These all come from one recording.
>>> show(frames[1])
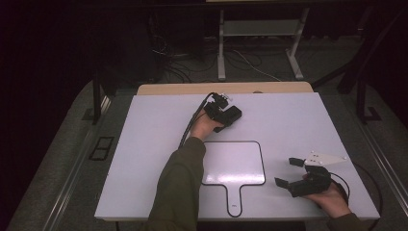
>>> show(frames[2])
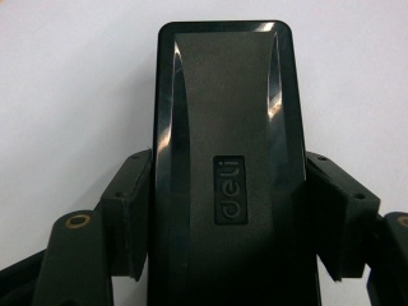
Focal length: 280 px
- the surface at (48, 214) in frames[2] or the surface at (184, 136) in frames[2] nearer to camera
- the surface at (184, 136) in frames[2]
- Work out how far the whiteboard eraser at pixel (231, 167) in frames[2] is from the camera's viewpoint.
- 8.1 cm
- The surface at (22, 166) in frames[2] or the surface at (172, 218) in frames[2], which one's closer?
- the surface at (172, 218) in frames[2]
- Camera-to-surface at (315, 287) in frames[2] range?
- 7.4 cm
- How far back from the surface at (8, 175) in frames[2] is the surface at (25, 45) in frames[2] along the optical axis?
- 2.1 cm
